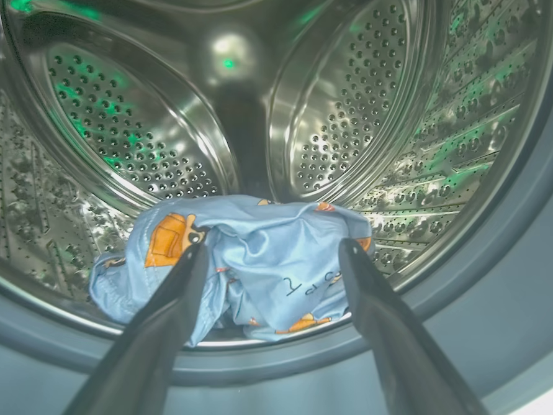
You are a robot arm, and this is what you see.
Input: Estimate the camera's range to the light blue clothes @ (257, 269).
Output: 7.0 in
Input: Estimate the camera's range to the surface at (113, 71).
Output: 14.6 in
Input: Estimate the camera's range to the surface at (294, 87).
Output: 15.5 in
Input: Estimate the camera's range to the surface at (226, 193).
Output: 17.7 in
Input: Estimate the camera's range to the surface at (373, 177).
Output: 17.7 in
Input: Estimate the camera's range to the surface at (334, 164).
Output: 18.4 in
